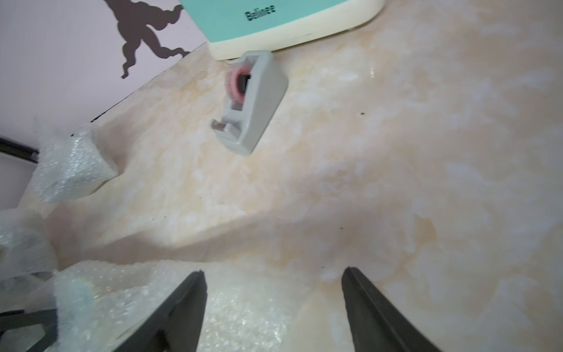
[request] left or right to line up w/ the bubble wrap at pixel column 73, row 170?
a) left
b) right
[reply] a) left
